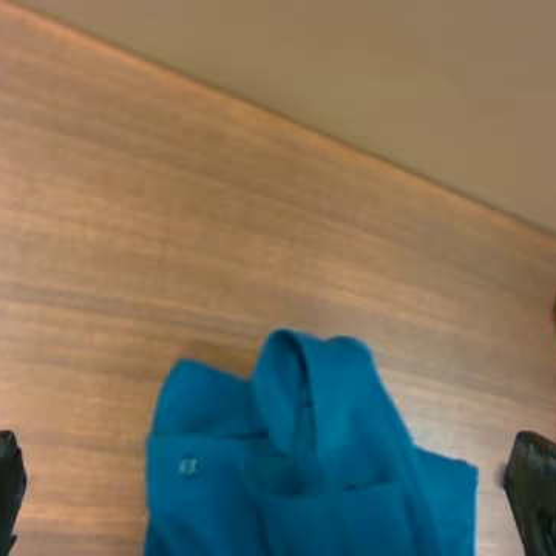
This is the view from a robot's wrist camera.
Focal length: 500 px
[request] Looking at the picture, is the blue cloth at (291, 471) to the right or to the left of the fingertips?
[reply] right
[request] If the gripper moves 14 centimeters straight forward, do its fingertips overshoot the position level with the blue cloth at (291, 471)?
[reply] no
